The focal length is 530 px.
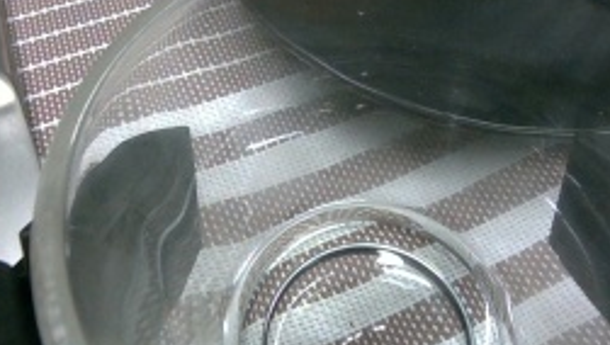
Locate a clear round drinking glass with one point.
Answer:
(433, 207)

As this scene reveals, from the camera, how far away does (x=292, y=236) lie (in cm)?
12.5

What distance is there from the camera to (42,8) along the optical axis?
0.602 ft

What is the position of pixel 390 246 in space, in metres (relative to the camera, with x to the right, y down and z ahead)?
(0.020, 0.017, 0.122)

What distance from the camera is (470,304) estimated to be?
0.363 feet

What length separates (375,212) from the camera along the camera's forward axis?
0.130 meters

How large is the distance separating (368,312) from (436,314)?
0.046 feet

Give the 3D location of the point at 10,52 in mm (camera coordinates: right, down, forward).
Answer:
(-94, -39, 169)

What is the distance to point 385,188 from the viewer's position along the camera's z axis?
134 mm

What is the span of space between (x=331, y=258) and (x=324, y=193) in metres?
0.020

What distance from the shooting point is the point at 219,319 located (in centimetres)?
10.8

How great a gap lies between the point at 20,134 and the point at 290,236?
87 mm

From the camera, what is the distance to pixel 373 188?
0.134 meters

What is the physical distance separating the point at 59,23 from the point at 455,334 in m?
0.160

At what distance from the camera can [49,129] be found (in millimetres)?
158
